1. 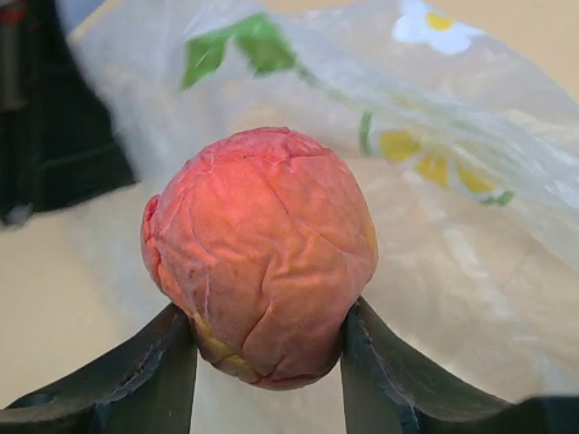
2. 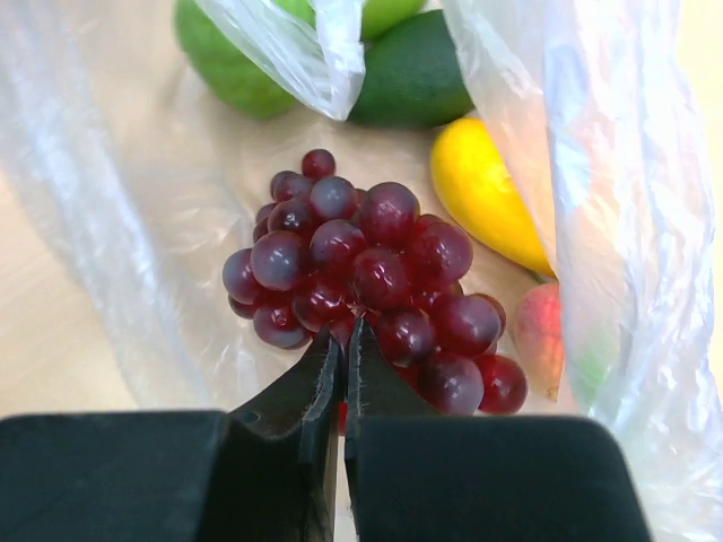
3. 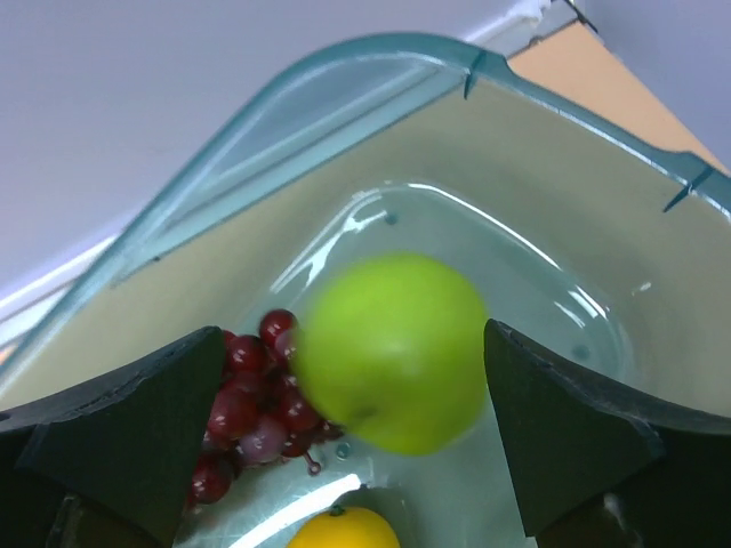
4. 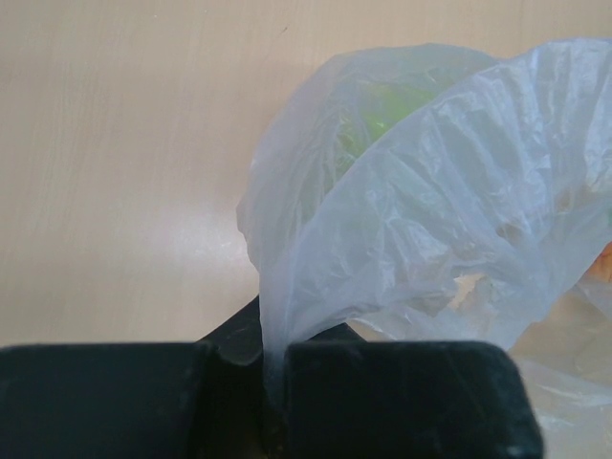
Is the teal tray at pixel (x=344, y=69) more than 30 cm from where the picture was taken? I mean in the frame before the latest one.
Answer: nope
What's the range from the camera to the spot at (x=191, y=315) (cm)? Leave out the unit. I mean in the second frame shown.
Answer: 24.3
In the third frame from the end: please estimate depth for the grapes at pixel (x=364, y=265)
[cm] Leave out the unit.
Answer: 14.7
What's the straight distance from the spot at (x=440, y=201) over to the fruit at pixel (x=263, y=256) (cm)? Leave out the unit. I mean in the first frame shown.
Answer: 24.4
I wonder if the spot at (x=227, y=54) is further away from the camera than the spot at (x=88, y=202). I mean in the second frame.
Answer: nope
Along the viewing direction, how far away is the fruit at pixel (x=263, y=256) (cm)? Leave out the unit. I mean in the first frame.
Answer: 11.2
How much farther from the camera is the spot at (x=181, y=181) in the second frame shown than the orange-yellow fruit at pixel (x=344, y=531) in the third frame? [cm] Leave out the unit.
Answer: 6.6
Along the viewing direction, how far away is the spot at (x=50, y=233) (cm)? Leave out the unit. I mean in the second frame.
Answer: 24.5
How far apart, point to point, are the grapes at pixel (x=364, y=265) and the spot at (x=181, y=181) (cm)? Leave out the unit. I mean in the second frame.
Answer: 16.1
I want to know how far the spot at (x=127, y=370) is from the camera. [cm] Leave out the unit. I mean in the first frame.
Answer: 8.9
